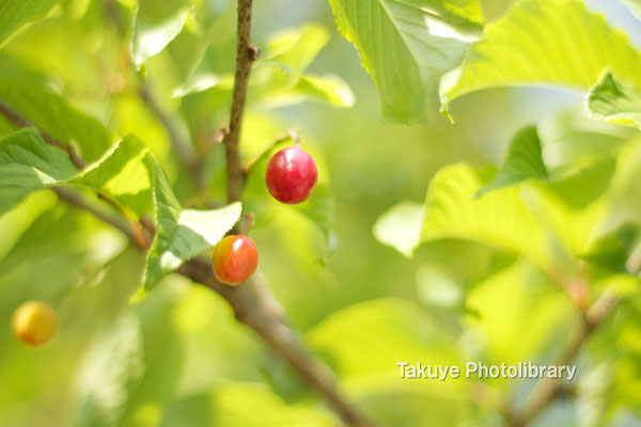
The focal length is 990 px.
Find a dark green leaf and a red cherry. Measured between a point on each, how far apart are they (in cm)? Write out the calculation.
Dark green leaf: pixel (519, 161), depth ≈ 20.6 cm
Red cherry: pixel (291, 175), depth ≈ 20.1 cm
Difference in the image plane ≈ 4.7 cm
Depth difference = 20.6 - 20.1 = 0.5 cm
Distance = sqrt(difference in the image plane^2 + depth difference^2) = sqrt(4.7^2 + 0.5^2) = 4.7 cm
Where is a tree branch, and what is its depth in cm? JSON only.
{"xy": [174, 137], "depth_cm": 28.9}
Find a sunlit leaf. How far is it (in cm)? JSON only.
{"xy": [379, 338], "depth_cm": 27.0}
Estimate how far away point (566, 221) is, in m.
0.24
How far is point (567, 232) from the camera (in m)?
0.24
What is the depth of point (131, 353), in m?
0.29
